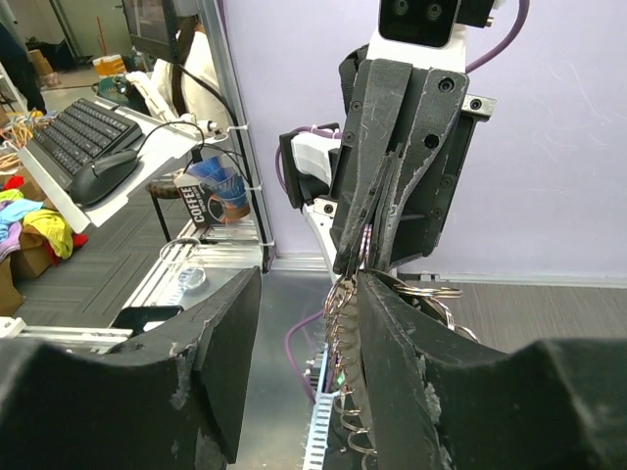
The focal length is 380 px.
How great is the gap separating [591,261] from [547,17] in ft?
1.663

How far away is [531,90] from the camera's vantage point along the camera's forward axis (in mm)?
619

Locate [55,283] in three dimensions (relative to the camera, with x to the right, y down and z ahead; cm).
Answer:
(-156.9, 29.5, 229.5)

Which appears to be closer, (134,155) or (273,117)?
(134,155)

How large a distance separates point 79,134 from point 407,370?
0.723 m

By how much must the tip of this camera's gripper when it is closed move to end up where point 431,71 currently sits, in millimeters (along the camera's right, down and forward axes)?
(61, -100, 42)

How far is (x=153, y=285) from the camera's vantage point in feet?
2.914

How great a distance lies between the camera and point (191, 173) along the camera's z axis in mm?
866

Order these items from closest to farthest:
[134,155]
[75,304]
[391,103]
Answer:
[391,103] < [134,155] < [75,304]

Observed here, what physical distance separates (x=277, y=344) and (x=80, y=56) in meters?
5.641

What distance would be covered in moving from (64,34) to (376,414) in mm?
5980

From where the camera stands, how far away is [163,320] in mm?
769

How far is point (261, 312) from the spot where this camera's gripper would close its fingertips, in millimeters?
653

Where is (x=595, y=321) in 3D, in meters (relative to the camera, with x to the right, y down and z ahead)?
(0.492, 0.153, 0.666)

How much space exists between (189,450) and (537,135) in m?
0.746

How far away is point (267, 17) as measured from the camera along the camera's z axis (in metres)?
0.612

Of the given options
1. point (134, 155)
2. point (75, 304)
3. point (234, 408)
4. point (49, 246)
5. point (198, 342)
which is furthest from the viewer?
point (49, 246)

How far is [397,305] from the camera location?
0.349 ft

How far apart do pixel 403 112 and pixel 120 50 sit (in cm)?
567.8

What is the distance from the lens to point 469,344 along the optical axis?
7.8 cm

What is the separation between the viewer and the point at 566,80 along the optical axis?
23.65 inches

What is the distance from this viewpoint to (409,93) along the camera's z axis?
0.200m

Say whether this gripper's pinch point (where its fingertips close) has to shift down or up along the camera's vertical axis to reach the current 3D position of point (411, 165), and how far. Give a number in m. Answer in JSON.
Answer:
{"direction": "up", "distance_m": 0.050}

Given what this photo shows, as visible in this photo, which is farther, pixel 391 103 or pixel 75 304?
pixel 75 304

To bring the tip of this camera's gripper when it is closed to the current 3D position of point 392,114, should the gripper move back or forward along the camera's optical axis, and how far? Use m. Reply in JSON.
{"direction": "forward", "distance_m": 0.044}

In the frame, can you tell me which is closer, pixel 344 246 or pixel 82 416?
pixel 82 416

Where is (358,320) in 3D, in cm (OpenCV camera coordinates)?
(1.8, 3.6, 16.1)
